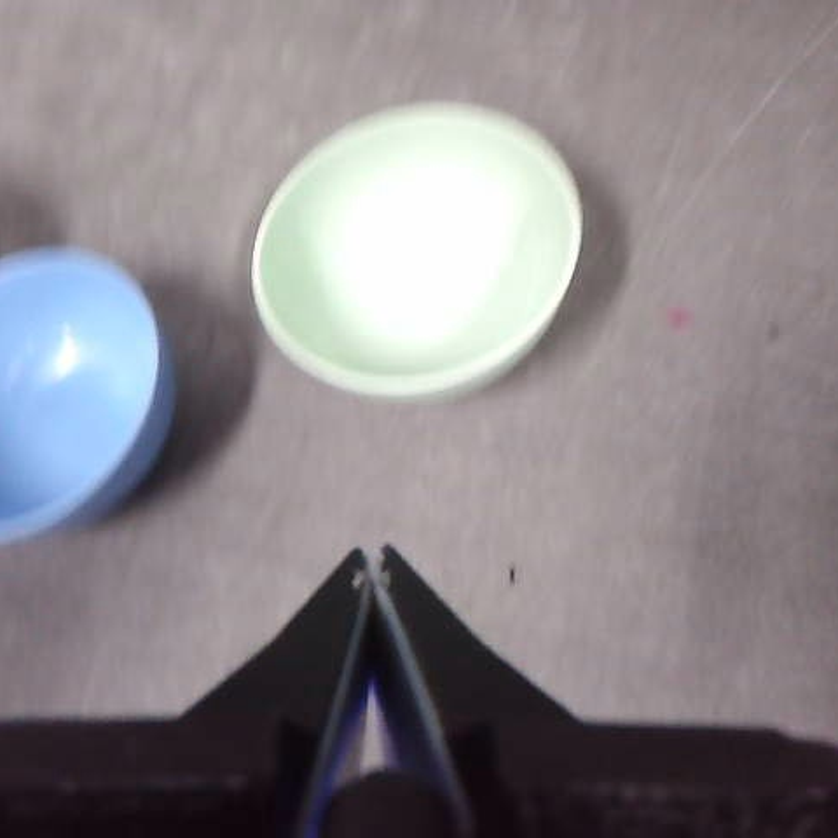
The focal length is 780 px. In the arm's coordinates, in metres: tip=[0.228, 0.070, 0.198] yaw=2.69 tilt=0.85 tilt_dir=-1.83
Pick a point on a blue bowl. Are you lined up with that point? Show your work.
Blue bowl: pixel (20, 393)
Where the gripper would land if it went straight down: (475, 700)
Gap right in the image ≈ -0.223 m
Gap up in the image ≈ 0.151 m
Image right, in the arm's axes = (cos(yaw), sin(yaw)) = (cos(2.69), sin(2.69)) = (-0.900, 0.436)
Image up, in the arm's axes = (-sin(yaw), cos(yaw)) = (-0.436, -0.900)
Move = gap right * image right + gap up * image up = -0.223 * (-0.900, 0.436) + 0.151 * (-0.436, -0.900) = (0.135, -0.233) m
Goal = tip + move = (0.228, 0.070) + (0.135, -0.233) = (0.363, -0.163) m
Distance to move = sqrt(0.135^2 + (-0.233)^2) = 0.269 m
Lined up (within 0.02 m)? 0.269 >= 0.02, so no
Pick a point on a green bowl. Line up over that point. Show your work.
Green bowl: pixel (416, 245)
Where the gripper would land if it went straight down: (475, 700)
Gap right in the image ≈ -0.015 m
Gap up in the image ≈ 0.206 m
Image right, in the arm's axes = (cos(yaw), sin(yaw)) = (cos(2.69), sin(2.69)) = (-0.900, 0.436)
Image up, in the arm's axes = (-sin(yaw), cos(yaw)) = (-0.436, -0.900)
Move = gap right * image right + gap up * image up = -0.015 * (-0.900, 0.436) + 0.206 * (-0.436, -0.900) = (-0.076, -0.192) m
Goal = tip + move = (0.228, 0.070) + (-0.076, -0.192) = (0.152, -0.122) m
Distance to move = sqrt((-0.076)^2 + (-0.192)^2) = 0.206 m
Lined up to begin with (within 0.02 m)? 0.206 >= 0.02, so no
